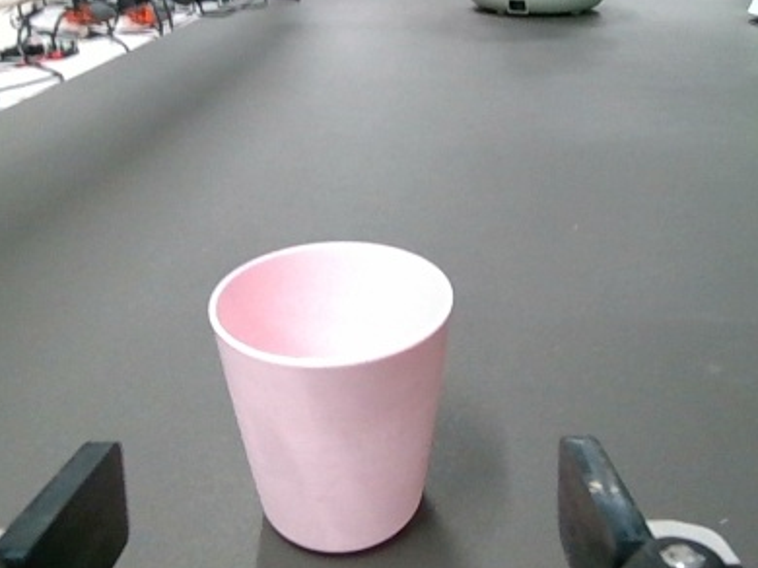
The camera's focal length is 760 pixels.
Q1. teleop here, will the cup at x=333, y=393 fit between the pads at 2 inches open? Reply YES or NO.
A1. NO

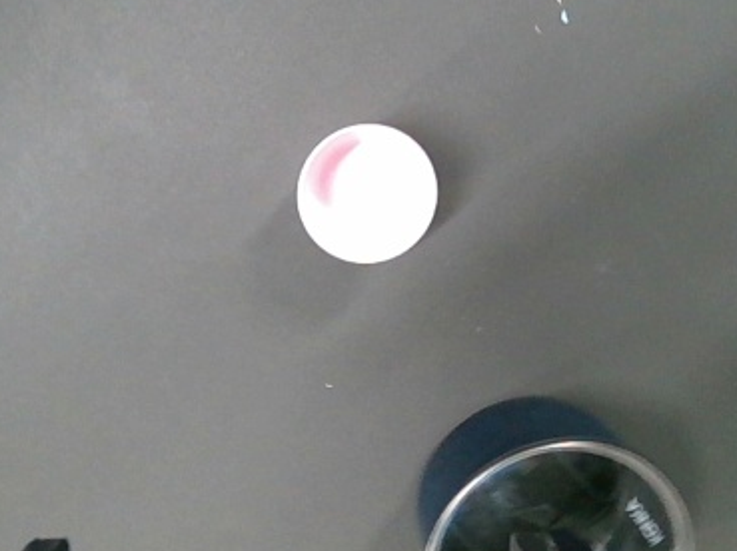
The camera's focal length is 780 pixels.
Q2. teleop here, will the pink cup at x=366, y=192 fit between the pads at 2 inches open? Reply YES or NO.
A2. NO

